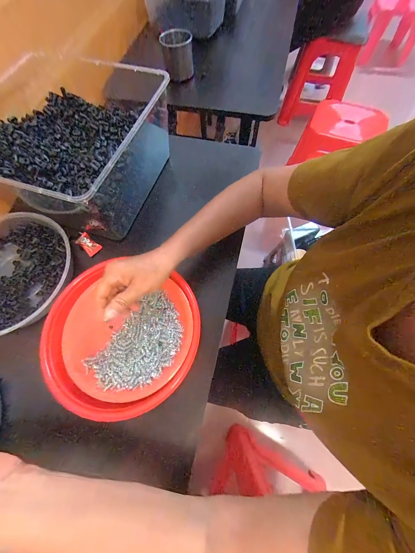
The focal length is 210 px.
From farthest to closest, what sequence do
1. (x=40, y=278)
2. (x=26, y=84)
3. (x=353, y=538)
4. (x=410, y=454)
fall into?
(x=26, y=84) > (x=40, y=278) > (x=410, y=454) > (x=353, y=538)

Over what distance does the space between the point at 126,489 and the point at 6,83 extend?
0.72m

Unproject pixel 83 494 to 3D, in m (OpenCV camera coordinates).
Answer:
(-0.122, 0.215, 0.209)

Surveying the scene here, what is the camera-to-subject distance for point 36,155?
391mm

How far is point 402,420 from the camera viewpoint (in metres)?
0.19

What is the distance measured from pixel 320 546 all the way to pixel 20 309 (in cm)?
48.2

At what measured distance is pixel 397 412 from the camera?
0.20 meters

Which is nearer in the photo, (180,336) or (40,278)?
(180,336)

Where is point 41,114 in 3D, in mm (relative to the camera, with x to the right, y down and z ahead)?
(-342, -332, 436)

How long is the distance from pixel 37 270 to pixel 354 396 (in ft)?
1.70

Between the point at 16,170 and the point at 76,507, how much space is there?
1.584ft

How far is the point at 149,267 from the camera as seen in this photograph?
0.895 feet

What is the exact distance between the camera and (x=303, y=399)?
260mm

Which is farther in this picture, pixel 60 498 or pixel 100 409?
pixel 100 409

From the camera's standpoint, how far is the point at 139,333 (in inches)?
13.10

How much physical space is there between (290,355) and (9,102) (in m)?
0.73

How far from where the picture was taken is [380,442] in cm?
19.3

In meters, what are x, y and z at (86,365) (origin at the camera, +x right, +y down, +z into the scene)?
(-0.180, 0.132, 0.316)

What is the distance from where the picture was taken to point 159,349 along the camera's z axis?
1.057 feet

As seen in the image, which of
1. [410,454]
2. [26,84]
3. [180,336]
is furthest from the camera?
[26,84]

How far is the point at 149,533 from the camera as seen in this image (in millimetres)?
192

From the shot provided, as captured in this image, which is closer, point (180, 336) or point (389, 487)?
point (389, 487)

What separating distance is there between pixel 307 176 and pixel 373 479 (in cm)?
32.1
